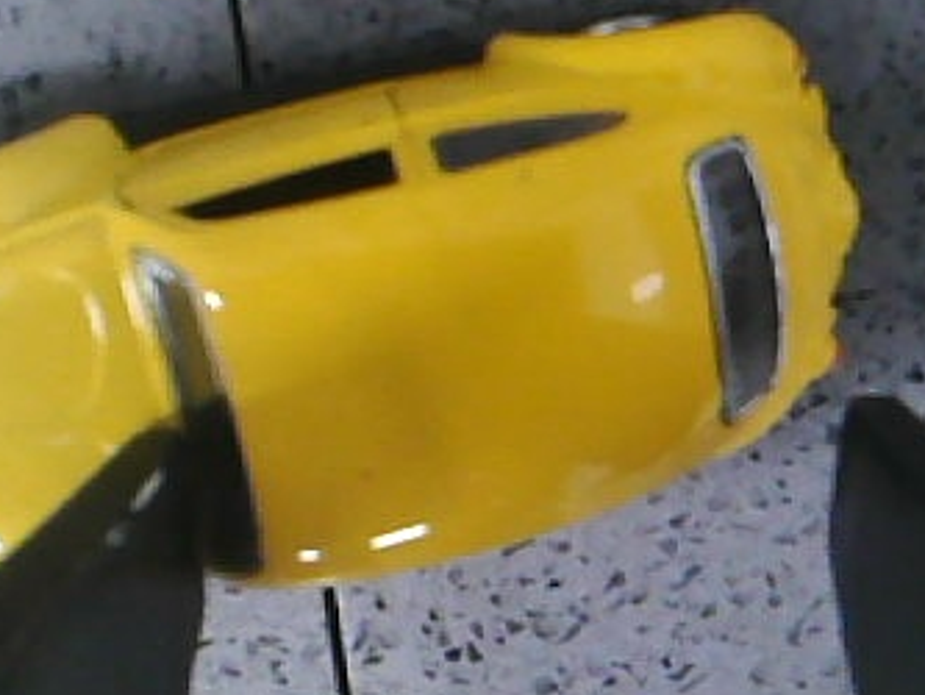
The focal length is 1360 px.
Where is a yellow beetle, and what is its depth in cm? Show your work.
Pixel: (479, 301)
Edges: (299, 105), (389, 569)
Size in pixels = √((389 - 299)² + (569 - 105)²) = 473 px
Real size ≈ 4.1 cm
Distance from the camera = focal length · real size / size in pixels = 1360 · 4.1 / 473 = 11.8 cm
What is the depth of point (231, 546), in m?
0.113
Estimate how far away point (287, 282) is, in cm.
11.2
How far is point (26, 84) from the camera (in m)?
0.142
